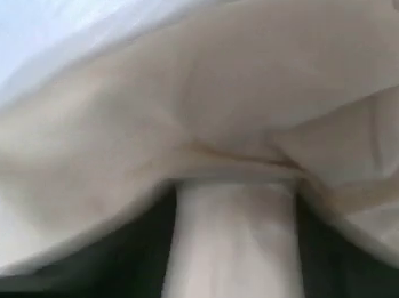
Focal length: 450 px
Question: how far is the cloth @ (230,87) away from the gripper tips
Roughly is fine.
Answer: 3 cm

